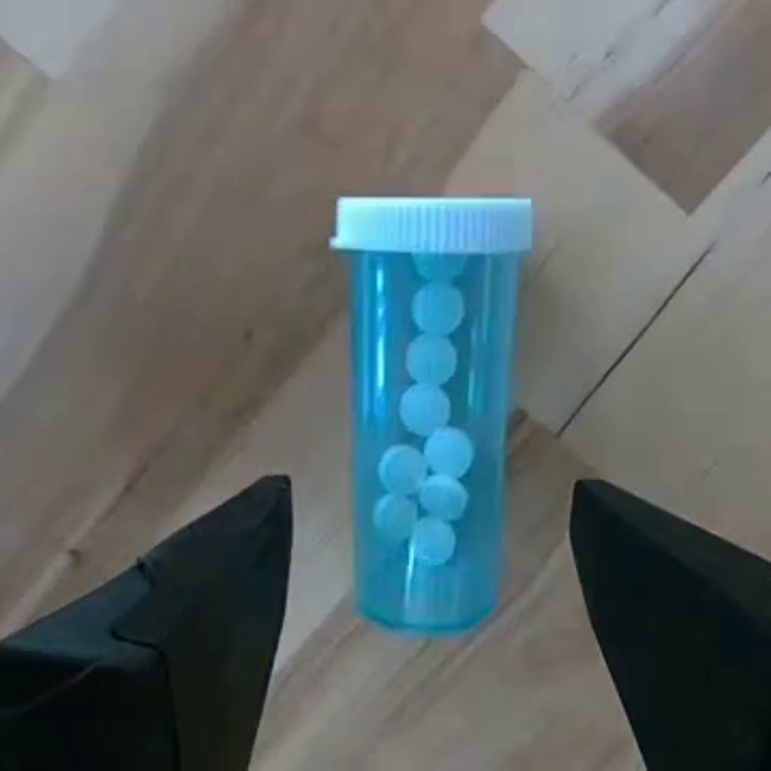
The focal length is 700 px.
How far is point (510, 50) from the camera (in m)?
0.099
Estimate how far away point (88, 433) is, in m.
0.112
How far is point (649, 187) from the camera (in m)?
0.103
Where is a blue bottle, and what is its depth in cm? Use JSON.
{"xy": [442, 560], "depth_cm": 10.2}
